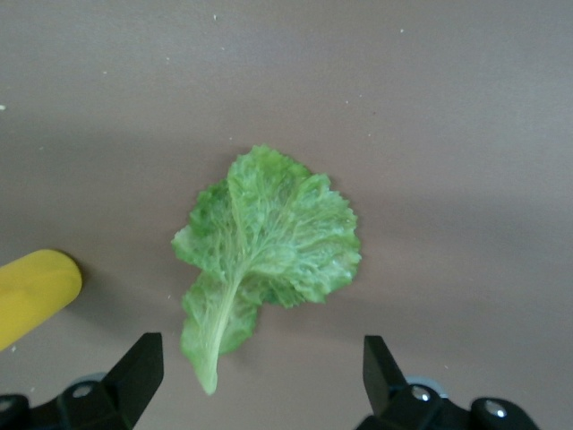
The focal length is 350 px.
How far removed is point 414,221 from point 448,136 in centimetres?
5.8

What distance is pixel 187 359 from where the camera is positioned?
281 mm

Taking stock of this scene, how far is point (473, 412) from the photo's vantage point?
96mm

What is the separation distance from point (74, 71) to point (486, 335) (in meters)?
0.340

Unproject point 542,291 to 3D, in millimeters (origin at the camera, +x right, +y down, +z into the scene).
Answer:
(175, 52, 237)

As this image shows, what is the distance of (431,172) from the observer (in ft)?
0.734

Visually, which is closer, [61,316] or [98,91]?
[98,91]

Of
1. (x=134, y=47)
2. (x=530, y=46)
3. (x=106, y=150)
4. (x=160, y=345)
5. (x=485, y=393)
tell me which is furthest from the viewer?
(x=485, y=393)

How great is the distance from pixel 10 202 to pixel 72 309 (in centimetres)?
9.5

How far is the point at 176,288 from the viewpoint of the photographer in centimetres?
26.4

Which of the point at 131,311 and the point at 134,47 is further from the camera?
the point at 131,311

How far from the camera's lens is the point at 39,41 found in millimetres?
225

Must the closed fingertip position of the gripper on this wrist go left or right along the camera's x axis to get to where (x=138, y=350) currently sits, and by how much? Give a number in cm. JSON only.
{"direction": "left", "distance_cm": 4.7}

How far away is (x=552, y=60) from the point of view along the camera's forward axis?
0.658 feet

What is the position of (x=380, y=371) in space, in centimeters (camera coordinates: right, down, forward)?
(3.2, 5.3, 11.9)

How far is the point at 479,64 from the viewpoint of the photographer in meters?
0.205

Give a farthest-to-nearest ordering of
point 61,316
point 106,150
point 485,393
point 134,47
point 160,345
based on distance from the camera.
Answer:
point 61,316
point 485,393
point 106,150
point 134,47
point 160,345

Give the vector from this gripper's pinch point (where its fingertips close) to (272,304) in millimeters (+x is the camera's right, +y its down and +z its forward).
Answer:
(-1, 5, 95)

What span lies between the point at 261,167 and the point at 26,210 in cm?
18.9

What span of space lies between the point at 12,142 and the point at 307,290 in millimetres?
234

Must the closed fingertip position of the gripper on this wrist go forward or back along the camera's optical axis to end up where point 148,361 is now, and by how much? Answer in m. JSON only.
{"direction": "back", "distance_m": 0.029}

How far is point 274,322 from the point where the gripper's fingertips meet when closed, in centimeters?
10.2

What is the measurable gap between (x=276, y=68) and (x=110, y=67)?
11.0 centimetres

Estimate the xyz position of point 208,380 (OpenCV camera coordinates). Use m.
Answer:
(-0.055, 0.112, 0.237)

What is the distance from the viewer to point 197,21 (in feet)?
0.699

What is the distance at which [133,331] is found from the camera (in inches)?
10.99
